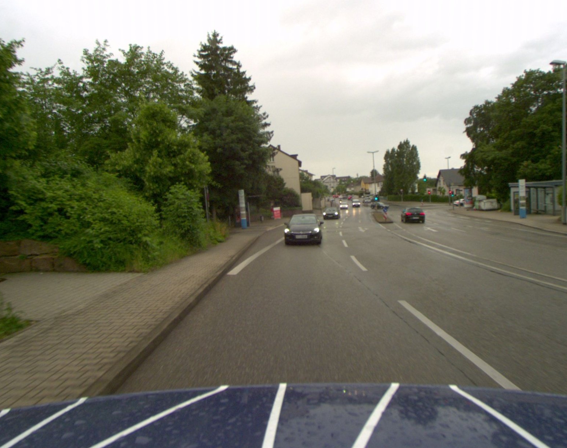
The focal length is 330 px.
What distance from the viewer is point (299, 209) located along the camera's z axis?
52.6 m

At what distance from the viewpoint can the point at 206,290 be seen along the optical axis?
6.87 m

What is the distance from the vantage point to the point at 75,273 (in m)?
8.30

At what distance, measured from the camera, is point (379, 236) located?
19875 mm

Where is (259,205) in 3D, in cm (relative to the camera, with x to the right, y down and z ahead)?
(-336, -250, 4482)

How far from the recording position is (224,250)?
557 inches

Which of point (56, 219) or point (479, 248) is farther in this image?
point (479, 248)

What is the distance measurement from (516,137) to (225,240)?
40.3 metres

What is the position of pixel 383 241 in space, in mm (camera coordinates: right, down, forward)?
(5048, 873, 16943)

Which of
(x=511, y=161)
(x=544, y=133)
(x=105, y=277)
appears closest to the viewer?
(x=105, y=277)

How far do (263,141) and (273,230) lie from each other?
24.0 feet

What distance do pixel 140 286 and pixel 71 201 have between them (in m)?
3.98

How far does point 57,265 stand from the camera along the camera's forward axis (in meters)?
8.28

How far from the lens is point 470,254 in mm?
11893

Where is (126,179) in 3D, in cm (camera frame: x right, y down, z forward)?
(-711, -204, 1498)

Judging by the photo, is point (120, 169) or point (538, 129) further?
point (538, 129)

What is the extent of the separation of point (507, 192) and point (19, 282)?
50450 millimetres

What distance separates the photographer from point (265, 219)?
37.2 m

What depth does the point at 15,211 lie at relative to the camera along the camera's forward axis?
890 cm

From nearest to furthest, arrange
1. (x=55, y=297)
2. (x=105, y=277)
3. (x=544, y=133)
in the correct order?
(x=55, y=297)
(x=105, y=277)
(x=544, y=133)

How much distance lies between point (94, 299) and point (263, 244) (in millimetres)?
11002

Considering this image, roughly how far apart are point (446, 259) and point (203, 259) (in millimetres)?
8119

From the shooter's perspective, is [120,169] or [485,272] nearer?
[485,272]
